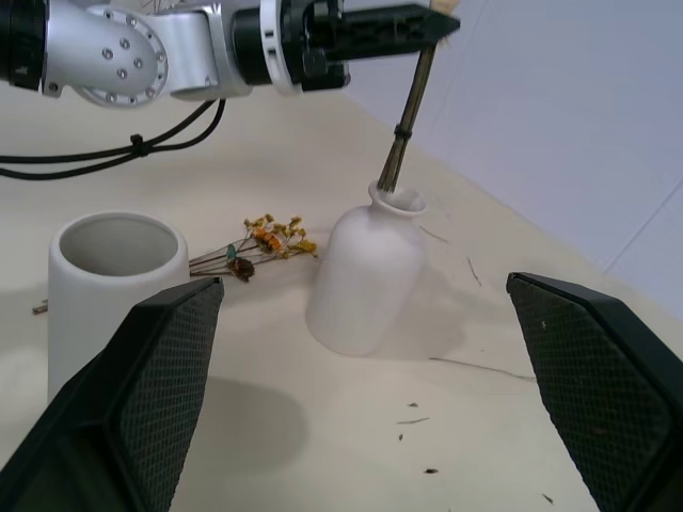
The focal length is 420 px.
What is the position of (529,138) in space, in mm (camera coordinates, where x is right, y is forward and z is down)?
(314, 674, -186)

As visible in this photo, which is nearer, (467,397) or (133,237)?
(133,237)

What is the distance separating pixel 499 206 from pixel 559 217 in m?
0.096

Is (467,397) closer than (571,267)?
Yes

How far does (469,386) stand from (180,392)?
0.333 meters

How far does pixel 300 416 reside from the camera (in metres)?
0.299

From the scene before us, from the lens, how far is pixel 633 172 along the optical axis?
22.65 inches

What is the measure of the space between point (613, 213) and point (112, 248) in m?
0.652

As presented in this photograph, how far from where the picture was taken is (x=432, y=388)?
35.2 centimetres

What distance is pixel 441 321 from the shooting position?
1.389 feet

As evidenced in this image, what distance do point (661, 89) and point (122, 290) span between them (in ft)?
2.169

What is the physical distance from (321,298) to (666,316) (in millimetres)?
513

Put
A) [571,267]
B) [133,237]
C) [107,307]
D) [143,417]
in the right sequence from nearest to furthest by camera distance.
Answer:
[143,417], [107,307], [133,237], [571,267]

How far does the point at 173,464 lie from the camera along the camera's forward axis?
71 mm

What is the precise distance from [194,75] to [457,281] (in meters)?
0.355

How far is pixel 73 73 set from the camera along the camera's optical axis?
23.3 cm

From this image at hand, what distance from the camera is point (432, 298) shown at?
0.451 metres

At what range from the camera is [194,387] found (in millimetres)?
83

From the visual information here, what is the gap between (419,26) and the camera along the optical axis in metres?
0.234

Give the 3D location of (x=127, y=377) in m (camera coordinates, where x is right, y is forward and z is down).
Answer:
(-0.030, 0.061, 0.018)

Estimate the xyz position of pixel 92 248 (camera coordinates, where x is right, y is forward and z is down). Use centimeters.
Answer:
(-12.0, 20.6, -0.3)

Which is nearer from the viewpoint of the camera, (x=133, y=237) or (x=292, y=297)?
(x=133, y=237)

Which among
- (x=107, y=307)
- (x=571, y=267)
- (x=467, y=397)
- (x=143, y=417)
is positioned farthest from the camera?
(x=571, y=267)
